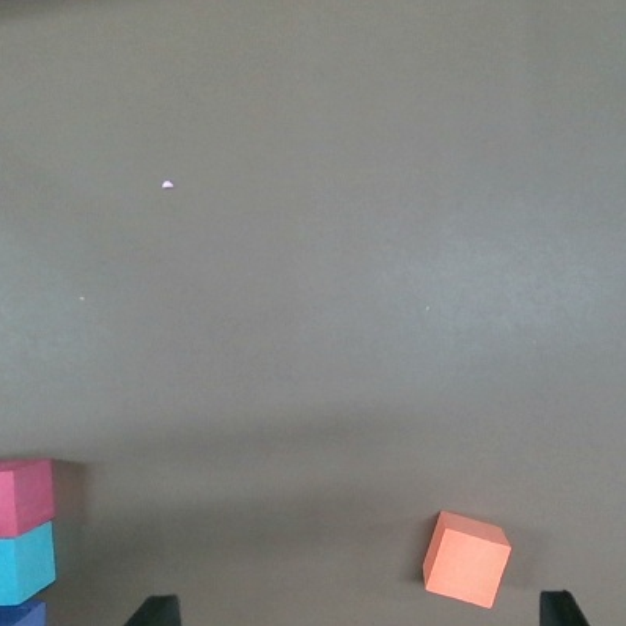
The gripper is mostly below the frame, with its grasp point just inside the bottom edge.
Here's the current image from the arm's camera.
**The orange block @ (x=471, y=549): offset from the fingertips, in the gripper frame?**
Right: 74 millimetres, down: 134 millimetres and forward: 360 millimetres.

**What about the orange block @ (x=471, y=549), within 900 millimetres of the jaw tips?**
Yep.

